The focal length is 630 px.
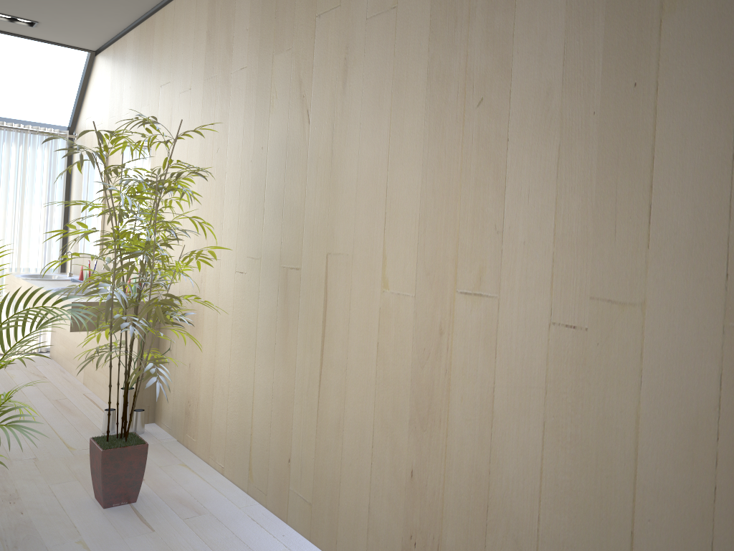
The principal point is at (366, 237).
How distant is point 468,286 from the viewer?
1959 mm

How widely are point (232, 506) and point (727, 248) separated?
236 centimetres

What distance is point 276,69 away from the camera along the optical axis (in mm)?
2992

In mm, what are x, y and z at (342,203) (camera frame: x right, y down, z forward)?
(-98, -135, 2514)

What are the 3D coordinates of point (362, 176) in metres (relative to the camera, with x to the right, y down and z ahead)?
(-0.02, -0.23, 2.42)

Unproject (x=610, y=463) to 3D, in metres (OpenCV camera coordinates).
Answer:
(0.60, 0.56, 1.56)

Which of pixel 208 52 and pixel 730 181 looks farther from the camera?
pixel 208 52

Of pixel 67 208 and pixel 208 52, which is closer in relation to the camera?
pixel 208 52

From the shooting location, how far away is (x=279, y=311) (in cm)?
286

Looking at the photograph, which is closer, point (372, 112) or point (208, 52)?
point (372, 112)

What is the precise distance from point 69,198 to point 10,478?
360 centimetres

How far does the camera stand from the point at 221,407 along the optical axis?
327cm

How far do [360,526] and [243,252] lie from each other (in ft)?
4.69

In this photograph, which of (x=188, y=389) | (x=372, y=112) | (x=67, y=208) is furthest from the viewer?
(x=67, y=208)

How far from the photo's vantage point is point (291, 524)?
2694 millimetres

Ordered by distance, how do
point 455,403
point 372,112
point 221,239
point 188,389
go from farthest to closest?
point 188,389 → point 221,239 → point 372,112 → point 455,403

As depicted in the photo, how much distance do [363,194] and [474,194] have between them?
0.57 meters

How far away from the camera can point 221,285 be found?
3.35 m

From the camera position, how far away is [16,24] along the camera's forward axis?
4.94 metres

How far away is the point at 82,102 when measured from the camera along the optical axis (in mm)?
5903

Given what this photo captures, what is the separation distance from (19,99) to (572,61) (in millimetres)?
15698

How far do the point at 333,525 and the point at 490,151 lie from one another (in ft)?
5.11

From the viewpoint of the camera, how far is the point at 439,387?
6.68 feet
